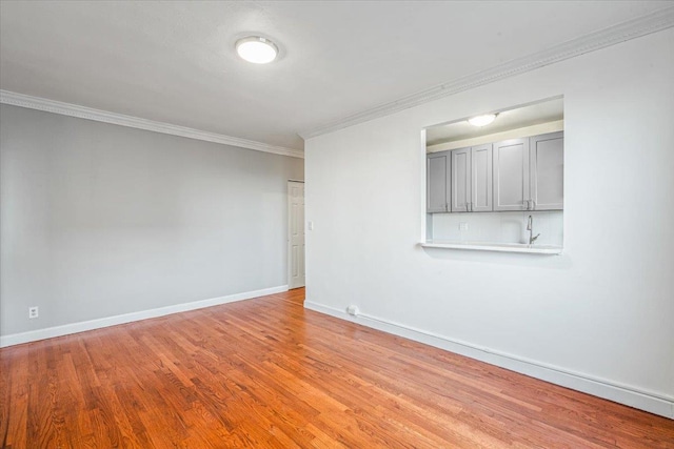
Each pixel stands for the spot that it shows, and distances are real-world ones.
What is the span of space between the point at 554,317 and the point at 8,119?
5622mm

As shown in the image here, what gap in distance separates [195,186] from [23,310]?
2369mm

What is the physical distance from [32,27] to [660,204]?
4439mm

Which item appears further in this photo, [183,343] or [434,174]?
[434,174]

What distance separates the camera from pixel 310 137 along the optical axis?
466 cm

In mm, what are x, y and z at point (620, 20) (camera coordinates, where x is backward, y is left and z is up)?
(-2053, -1896, 1365)

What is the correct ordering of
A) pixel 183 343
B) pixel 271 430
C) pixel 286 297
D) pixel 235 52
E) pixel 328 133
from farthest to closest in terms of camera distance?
pixel 286 297 > pixel 328 133 > pixel 183 343 > pixel 235 52 > pixel 271 430

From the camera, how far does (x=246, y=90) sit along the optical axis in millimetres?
3186

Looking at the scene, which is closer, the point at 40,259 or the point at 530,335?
the point at 530,335

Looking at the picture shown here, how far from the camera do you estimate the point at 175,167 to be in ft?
14.6

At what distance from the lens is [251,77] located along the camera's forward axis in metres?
2.87

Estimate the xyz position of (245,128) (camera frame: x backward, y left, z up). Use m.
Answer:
(-4.52, 1.34, 1.41)

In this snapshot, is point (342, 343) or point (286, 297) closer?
point (342, 343)

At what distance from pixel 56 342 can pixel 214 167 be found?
9.46 ft

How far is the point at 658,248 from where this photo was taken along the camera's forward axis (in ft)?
6.74

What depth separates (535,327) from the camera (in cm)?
257

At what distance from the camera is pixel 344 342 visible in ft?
10.9

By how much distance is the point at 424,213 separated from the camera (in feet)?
11.0

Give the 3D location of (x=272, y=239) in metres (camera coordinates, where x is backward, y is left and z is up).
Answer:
(-5.62, 1.18, -0.27)

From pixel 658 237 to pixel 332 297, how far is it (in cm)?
332

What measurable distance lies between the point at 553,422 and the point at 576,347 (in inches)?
26.5

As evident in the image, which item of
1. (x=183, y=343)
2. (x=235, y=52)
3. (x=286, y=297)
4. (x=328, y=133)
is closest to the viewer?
(x=235, y=52)

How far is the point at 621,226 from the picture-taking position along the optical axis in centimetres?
218
